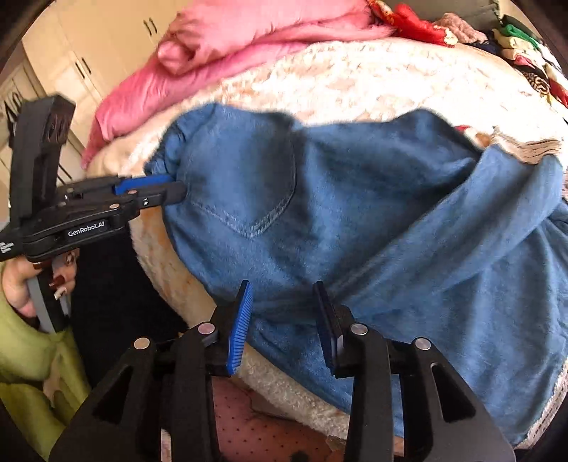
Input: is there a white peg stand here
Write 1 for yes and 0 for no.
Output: 0
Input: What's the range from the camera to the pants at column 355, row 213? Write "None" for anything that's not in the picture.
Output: 5.3 inches
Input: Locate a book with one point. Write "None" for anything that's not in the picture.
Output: None
